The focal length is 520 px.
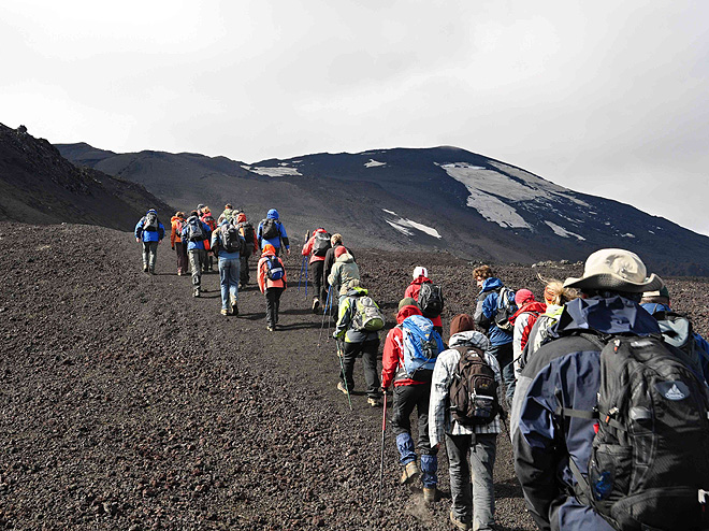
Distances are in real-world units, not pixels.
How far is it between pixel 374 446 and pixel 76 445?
3.83 metres

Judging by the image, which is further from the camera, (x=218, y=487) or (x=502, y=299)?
(x=502, y=299)

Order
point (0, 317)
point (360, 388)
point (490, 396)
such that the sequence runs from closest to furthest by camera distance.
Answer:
point (490, 396), point (360, 388), point (0, 317)

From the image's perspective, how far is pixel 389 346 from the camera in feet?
19.6

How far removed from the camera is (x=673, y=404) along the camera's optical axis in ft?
6.81

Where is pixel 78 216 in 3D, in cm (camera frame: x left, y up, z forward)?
(1802, 320, 3378)

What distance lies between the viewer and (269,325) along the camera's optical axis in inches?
428

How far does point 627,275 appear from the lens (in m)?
2.60

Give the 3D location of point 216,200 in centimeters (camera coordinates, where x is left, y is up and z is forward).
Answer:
(1425, 671, 5334)

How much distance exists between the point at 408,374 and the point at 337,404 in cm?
247

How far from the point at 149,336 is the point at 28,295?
4.30m

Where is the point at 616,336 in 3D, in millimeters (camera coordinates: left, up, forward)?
(-1186, -324, 2342)

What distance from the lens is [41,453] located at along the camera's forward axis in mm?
6453

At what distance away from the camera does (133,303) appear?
40.9 feet

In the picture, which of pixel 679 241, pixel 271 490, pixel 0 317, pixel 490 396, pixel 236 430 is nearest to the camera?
pixel 490 396

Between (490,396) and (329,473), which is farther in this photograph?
(329,473)

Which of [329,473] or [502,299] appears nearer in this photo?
[329,473]

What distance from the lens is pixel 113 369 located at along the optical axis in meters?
9.07

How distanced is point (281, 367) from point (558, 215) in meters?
72.0

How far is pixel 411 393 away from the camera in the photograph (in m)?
5.77

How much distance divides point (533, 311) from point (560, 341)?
3.95 meters

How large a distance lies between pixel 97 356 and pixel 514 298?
7.54 metres

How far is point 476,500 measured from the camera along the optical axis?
470 cm
